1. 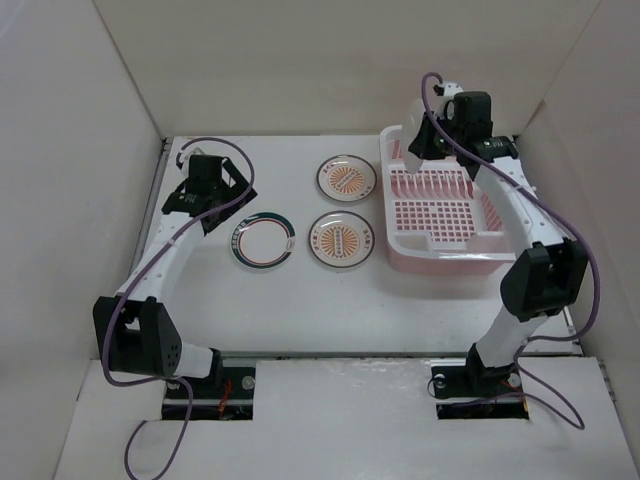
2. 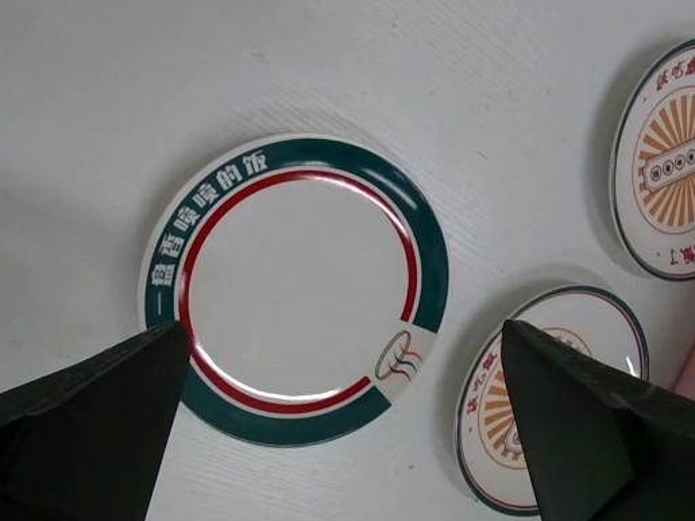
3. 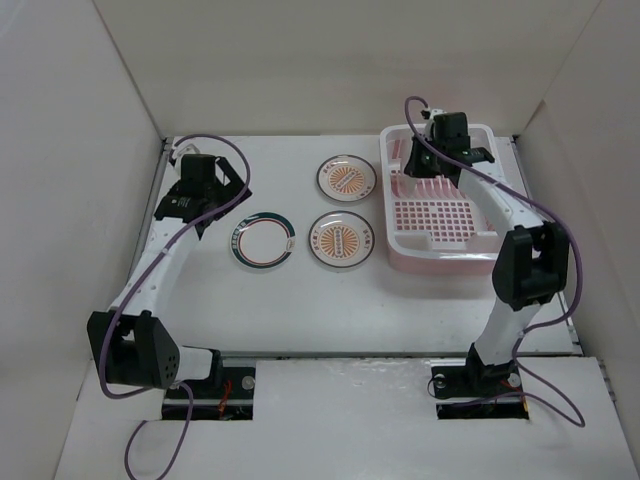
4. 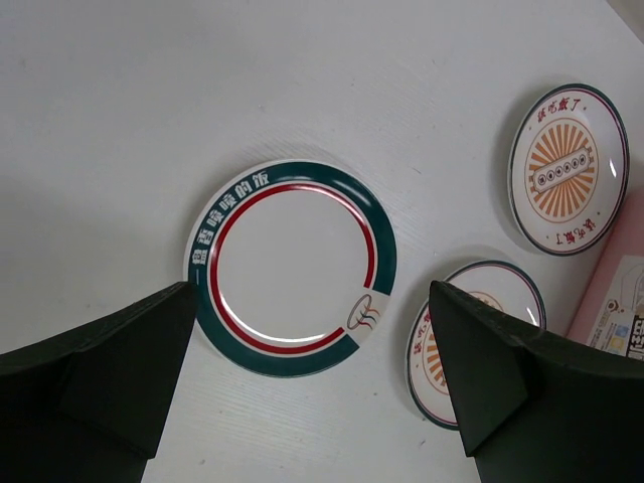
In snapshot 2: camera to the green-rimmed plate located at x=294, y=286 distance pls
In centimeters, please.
30.4 cm.
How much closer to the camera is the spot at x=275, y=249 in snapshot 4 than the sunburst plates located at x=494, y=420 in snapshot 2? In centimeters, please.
5.6 cm.
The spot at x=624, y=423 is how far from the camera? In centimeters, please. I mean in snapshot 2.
7.9 cm.
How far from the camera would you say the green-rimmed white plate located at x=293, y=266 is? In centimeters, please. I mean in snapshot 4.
32.8 cm.
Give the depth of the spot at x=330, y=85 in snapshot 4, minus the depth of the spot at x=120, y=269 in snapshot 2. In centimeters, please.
5.0 cm.
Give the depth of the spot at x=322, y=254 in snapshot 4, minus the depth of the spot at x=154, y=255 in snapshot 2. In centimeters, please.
7.5 cm.
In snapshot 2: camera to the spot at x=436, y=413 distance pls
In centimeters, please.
35.9 cm.
